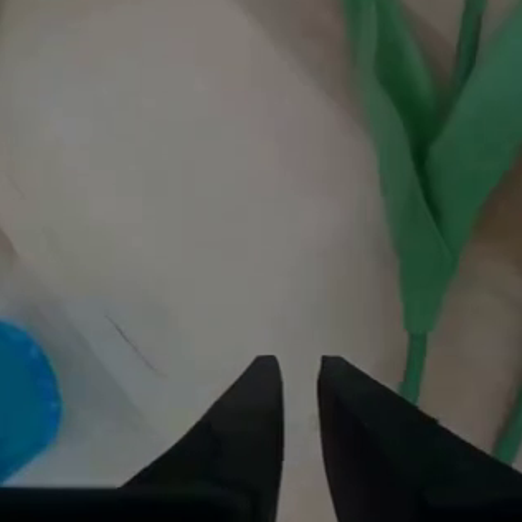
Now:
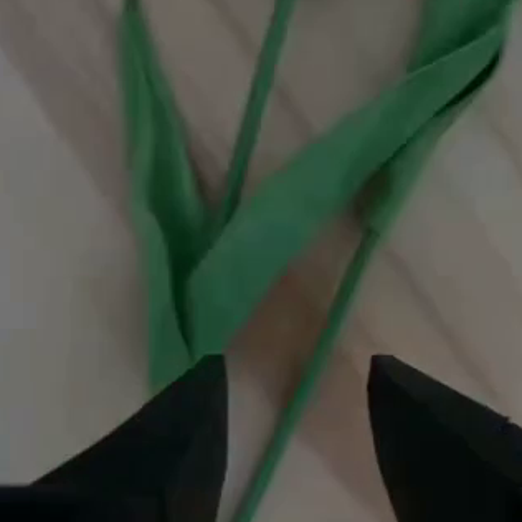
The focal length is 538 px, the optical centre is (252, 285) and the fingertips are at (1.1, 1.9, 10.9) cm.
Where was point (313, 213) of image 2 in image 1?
out of view
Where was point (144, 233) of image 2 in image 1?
[379, 121]
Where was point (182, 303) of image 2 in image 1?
[427, 177]
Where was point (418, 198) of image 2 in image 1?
out of view
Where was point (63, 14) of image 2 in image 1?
out of view
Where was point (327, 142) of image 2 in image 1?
out of view
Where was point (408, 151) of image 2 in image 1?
out of view
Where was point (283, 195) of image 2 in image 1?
out of view
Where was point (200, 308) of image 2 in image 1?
[446, 174]
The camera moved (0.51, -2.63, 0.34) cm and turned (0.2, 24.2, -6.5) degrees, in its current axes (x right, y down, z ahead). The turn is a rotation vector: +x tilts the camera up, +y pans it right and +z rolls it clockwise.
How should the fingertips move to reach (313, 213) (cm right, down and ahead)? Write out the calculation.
Match in image 1: out of view, so can't triangulate
Depth ≈ 11.7 cm
Right of the camera = (x − centre x) × depth / focal length = (313 − 252) × 11.7 / 538 = 1.3 cm
Down from the camera = (y − centre y) × depth / focal length = (213 − 285) × 11.7 / 538 = -1.6 cm
From the fingertips = (right, down, depth) − fingertips = (1.3, -1.6, 11.7) − (1.1, 1.9, 10.9) = (0.2, -3.5, 0.8) cm
If I closed now, would that point be between the fingertips? no
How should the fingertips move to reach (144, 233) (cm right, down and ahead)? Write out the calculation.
Match in image 1: (379, 121)
Lens distortion: small
Corrected for the turn = (379, 121) rotated by (-0.2, -24.2, 6.5) degrees = (166, 128)
Shift in y = 128 − 233 = -105 px
Pixels from centre = 128 − 285 = -157 px
Depth = (focal length × move down − pixels from centre × move ahead) / shift = (538 × (-2.63) − (-157) × 0.34) / (-105) = (-1414.94 − (-53.38)) / (-105) = -1361.56 / (-105) = 13.0 cm
Right of the camera = (x − centre x) × depth / focal length = (144 − 252) × 13.0 / 538 = -2.6 cm
Down from the camera = (y − centre y) × depth / focal length = (233 − 285) × 13.0 / 538 = -1.3 cm
From the fingertips = (right, down, depth) − fingertips = (-2.6, -1.3, 13.0) − (1.1, 1.9, 10.9) = (-3.7, -3.2, 2.1) cm
If I closed now, would that point be between the fingertips? no
